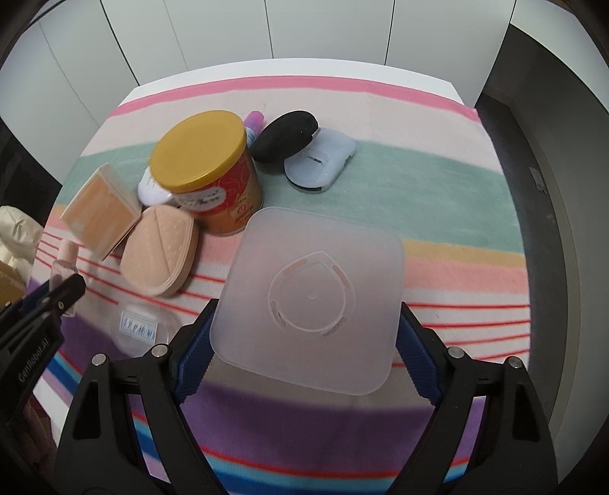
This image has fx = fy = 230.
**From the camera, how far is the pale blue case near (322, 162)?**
About 16.4 cm.

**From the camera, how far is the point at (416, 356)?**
About 7.4 cm.

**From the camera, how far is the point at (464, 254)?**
About 13.7 cm.

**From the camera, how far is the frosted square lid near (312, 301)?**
About 9.7 cm.

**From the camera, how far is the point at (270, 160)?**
About 15.7 cm.

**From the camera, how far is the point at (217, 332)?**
About 9.2 cm.

